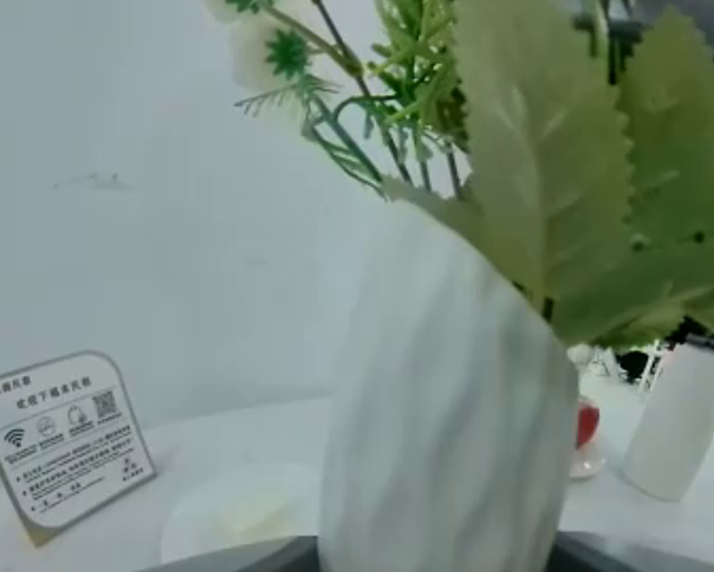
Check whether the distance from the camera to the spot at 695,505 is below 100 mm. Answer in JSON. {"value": false}
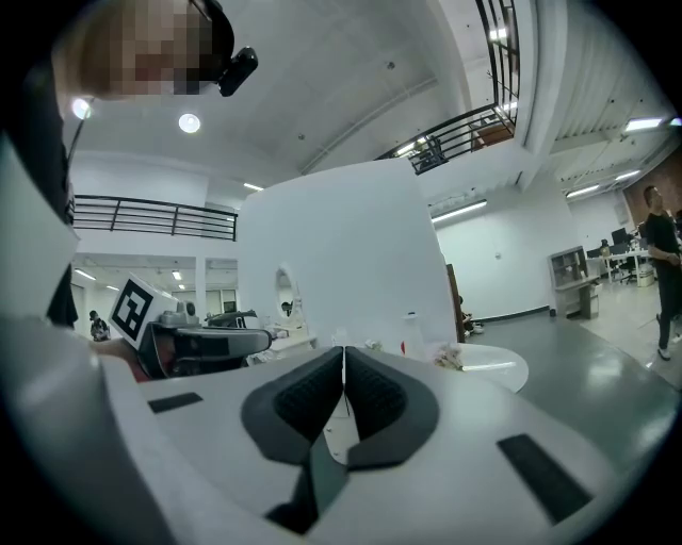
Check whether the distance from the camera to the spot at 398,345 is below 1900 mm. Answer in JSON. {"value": true}
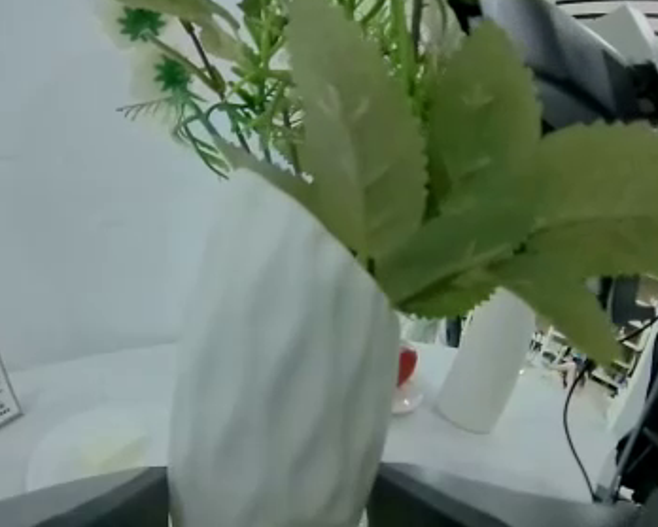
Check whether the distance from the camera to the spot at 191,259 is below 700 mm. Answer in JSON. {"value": true}
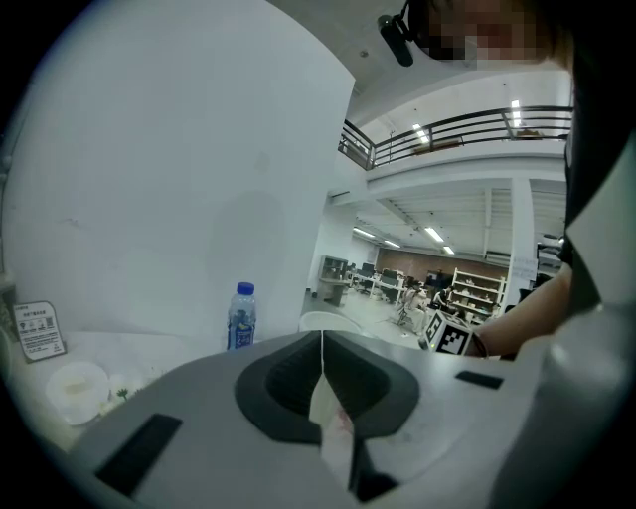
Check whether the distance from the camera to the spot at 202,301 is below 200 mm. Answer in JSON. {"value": false}
